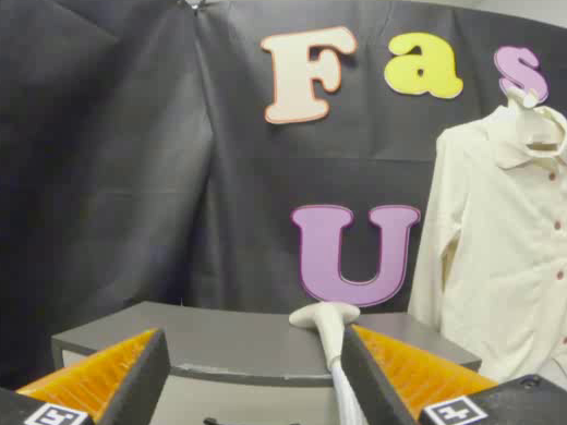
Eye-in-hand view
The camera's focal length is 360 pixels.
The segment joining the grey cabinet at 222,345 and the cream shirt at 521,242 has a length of 49 centimetres.
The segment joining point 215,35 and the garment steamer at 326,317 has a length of 93 centimetres.
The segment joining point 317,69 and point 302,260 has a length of 60 centimetres.
